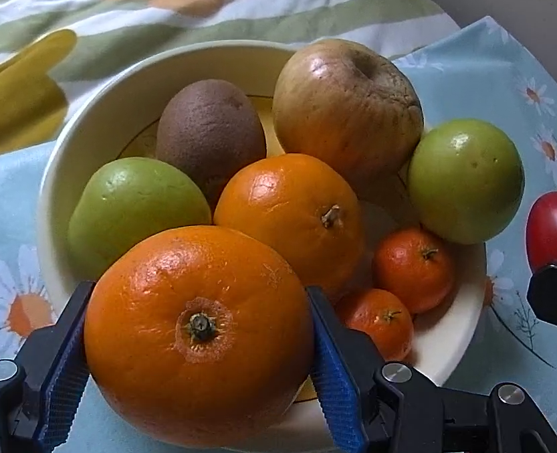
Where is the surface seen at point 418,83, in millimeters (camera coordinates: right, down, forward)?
(111, -106, 292)

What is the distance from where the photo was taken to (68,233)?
0.441 ft

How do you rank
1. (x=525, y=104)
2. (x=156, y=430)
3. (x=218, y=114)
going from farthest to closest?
(x=525, y=104), (x=218, y=114), (x=156, y=430)

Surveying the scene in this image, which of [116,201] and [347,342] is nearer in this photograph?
[347,342]

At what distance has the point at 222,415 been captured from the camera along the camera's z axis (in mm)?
80

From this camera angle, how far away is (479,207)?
0.494 ft

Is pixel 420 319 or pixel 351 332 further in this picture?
pixel 420 319

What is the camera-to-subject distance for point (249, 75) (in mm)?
219

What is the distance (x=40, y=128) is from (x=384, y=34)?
0.529 m

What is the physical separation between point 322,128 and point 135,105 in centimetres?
9.4

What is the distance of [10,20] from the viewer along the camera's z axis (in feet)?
1.541

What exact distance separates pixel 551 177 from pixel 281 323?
302 millimetres

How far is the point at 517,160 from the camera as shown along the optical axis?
0.495 ft

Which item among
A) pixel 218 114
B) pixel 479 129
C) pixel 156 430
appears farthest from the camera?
pixel 218 114

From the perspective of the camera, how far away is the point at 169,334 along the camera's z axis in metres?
0.079

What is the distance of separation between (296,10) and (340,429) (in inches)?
25.79

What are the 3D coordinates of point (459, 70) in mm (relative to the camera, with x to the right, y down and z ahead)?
(165, -130, 321)

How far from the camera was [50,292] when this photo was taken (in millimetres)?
126

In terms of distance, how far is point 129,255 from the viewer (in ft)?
0.305

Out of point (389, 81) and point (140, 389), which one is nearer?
point (140, 389)

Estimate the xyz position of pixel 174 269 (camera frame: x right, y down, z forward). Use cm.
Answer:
(-2.2, 0.9, 8.6)

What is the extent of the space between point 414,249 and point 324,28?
0.529m

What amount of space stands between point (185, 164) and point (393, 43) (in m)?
0.553
